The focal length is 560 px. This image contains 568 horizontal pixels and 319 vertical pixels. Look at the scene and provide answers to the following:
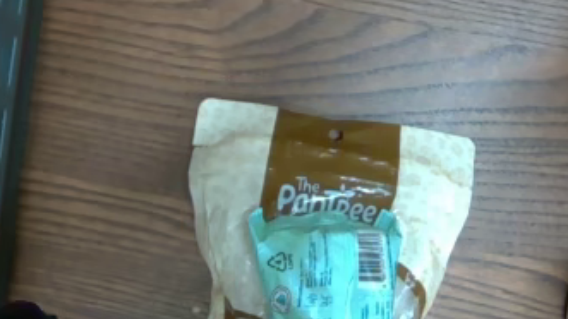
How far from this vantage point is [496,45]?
305 millimetres

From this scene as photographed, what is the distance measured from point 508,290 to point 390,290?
0.086 metres

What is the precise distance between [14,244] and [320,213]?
178 millimetres

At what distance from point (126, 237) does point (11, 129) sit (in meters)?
0.084

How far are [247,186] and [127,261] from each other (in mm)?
89

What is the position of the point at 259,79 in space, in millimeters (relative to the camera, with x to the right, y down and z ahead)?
(-13, -45, 316)

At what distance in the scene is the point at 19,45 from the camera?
28.1cm

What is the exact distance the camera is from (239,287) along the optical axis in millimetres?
283

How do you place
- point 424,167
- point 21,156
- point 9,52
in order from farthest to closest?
point 21,156, point 424,167, point 9,52

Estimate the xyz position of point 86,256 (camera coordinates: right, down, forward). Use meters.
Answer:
(-0.112, 0.055, 0.327)

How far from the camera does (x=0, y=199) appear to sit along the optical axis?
283 mm

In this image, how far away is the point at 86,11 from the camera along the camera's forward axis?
323 millimetres

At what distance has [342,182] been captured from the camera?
0.289 m

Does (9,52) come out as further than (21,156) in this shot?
No

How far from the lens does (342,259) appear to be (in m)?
0.268

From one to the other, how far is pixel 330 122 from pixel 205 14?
0.310 ft

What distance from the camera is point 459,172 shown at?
30.3cm

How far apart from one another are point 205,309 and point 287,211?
0.084 metres

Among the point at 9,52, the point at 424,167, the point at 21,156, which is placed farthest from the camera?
the point at 21,156

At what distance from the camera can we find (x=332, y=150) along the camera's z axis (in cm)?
29.6

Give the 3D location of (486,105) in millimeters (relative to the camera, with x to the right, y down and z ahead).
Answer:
(114, -30, 306)
